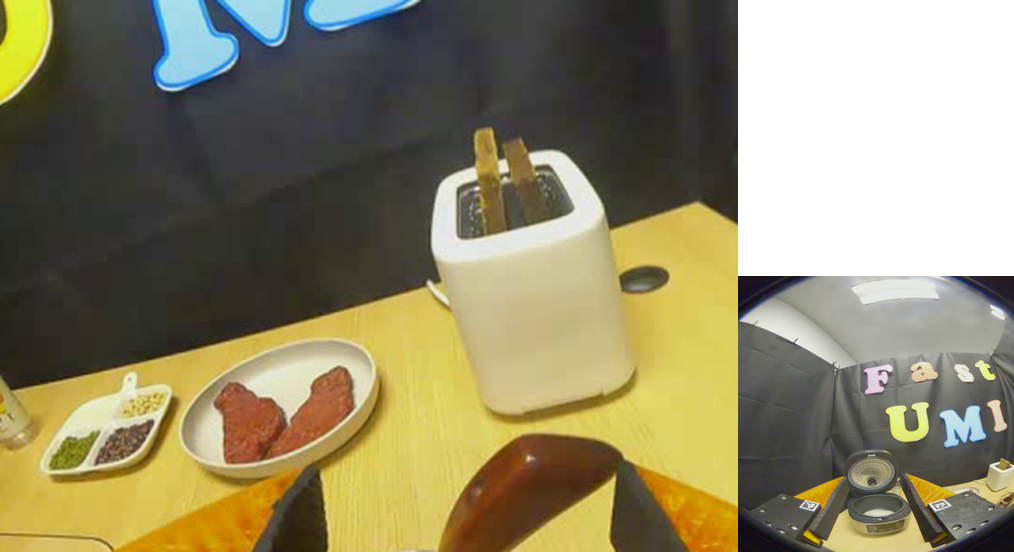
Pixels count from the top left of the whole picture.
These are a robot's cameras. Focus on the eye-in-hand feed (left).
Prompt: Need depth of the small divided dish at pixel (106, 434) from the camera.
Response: ~61.3 cm.

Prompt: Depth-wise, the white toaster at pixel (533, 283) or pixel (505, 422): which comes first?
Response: The white toaster at pixel (533, 283).

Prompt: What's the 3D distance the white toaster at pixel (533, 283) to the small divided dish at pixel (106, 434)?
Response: ~52.3 cm.

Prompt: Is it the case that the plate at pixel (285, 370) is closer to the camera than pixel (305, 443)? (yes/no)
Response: No.

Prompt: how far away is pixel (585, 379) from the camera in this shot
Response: ~39.8 cm.

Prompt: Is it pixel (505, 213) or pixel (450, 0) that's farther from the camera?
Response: Pixel (450, 0).

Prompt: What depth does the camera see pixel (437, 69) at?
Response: ~70.3 cm.

